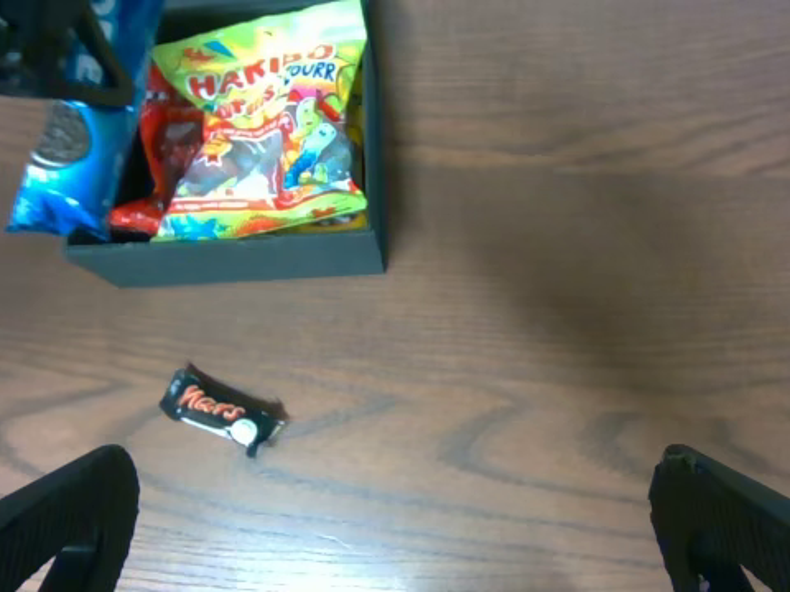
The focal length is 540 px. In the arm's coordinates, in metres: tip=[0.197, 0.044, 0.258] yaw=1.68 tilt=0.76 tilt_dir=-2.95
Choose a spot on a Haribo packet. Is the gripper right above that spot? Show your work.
Haribo packet: at (265, 71)
Spot straight below the gripper: (421, 481)
Error right in the picture ≈ -0.098 m
Error up in the picture ≈ 0.254 m
Picture right, in the arm's axes = (cos(yaw), sin(yaw)) = (cos(1.68), sin(1.68)) = (-0.109, 0.994)
Picture up, in the arm's axes = (-sin(yaw), cos(yaw)) = (-0.994, -0.109)
Move = error right × picture right + error up × picture up = -0.098 × (-0.109, 0.994) + 0.254 × (-0.994, -0.109) = (-0.242, -0.125) m
New position = tip + move = (0.197, 0.044) + (-0.242, -0.125) = (-0.045, -0.081) m
Distance to move = √((-0.242)² + (-0.125)²) = 0.272 m
Lined up (within 0.02 m)? 0.272 ≥ 0.02, so no
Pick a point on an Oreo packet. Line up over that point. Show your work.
Oreo packet: at (71, 181)
Spot straight below the gripper: (421, 481)
Error right in the picture ≈ -0.181 m
Error up in the picture ≈ 0.148 m
Picture right, in the arm's axes = (cos(yaw), sin(yaw)) = (cos(1.68), sin(1.68)) = (-0.109, 0.994)
Picture up, in the arm's axes = (-sin(yaw), cos(yaw)) = (-0.994, -0.109)
Move = error right × picture right + error up × picture up = -0.181 × (-0.109, 0.994) + 0.148 × (-0.994, -0.109) = (-0.127, -0.196) m
New position = tip + move = (0.197, 0.044) + (-0.127, -0.196) = (0.070, -0.152) m
Distance to move = √((-0.127)² + (-0.196)²) = 0.234 m
Lined up to begin with (within 0.02 m)? 0.234 ≥ 0.02, so no
